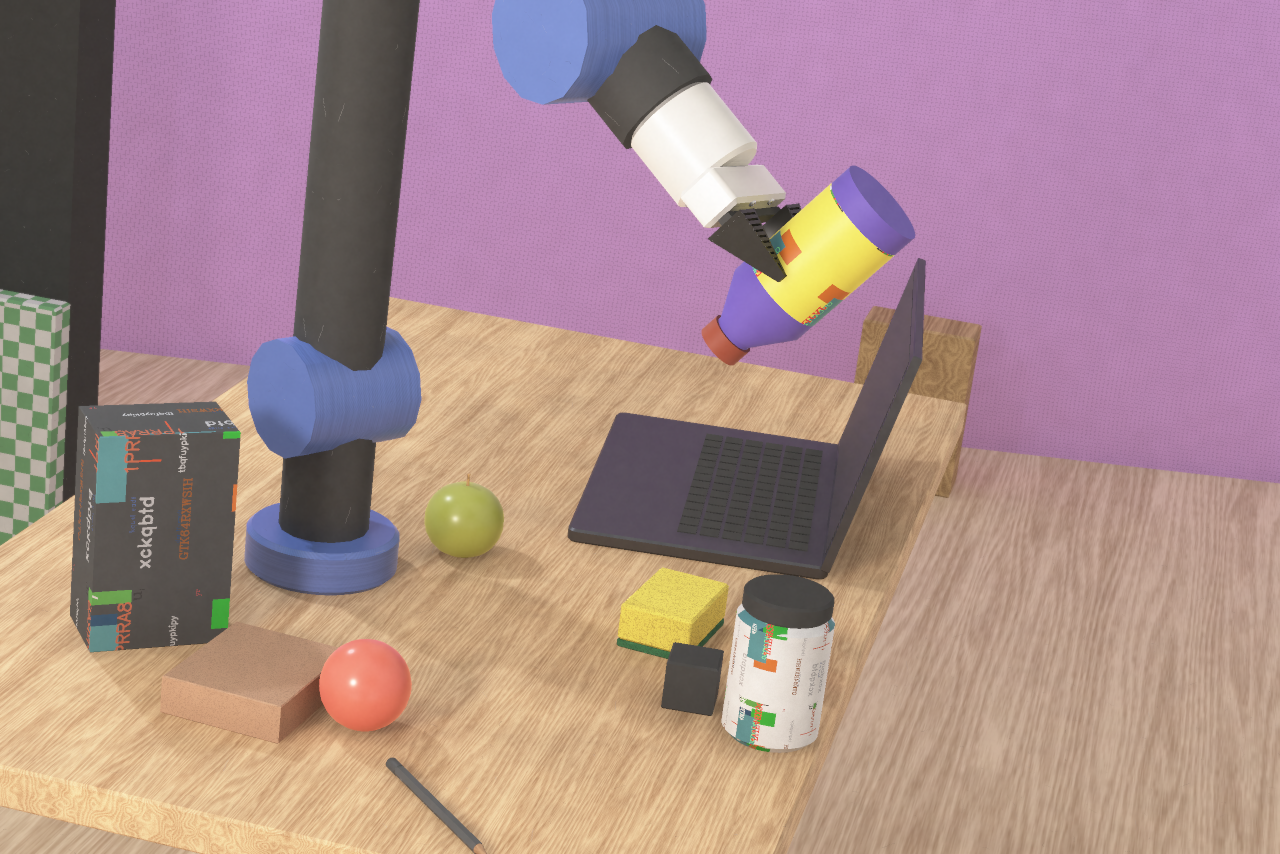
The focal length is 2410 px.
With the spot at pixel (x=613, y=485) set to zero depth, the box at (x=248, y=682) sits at -1.6ft.
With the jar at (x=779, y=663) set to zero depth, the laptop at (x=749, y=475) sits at 1.7ft.
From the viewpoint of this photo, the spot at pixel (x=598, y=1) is 4.8ft away.
